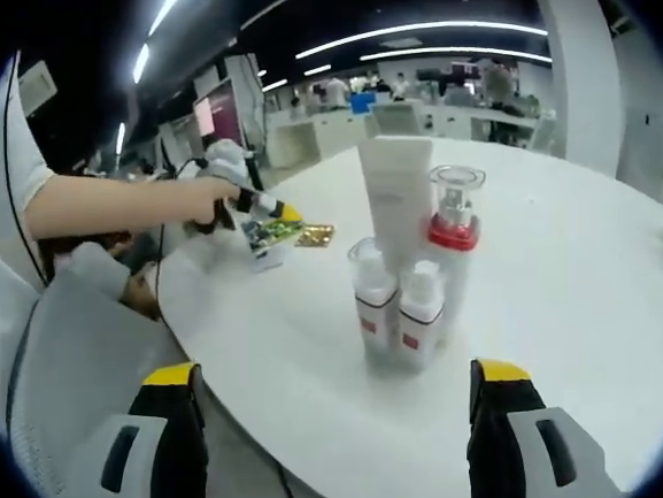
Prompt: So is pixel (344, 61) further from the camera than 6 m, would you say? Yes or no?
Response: No

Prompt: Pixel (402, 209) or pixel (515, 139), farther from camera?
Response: Pixel (515, 139)

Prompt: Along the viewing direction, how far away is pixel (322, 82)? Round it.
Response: 4.3 m

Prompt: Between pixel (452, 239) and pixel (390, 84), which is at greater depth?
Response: Pixel (390, 84)

